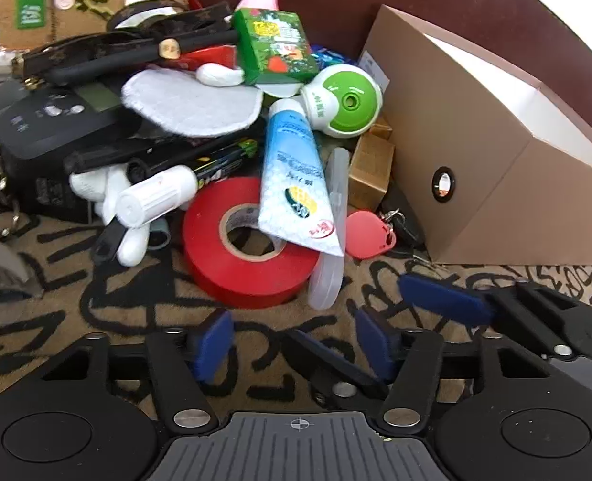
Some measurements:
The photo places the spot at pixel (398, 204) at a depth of 25 centimetres.
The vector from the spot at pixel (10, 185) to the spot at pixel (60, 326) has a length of 8 centimetres.
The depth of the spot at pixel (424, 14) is 35 centimetres.
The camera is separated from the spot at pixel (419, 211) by 27 centimetres.
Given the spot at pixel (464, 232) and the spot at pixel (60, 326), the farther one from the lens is the spot at pixel (464, 232).
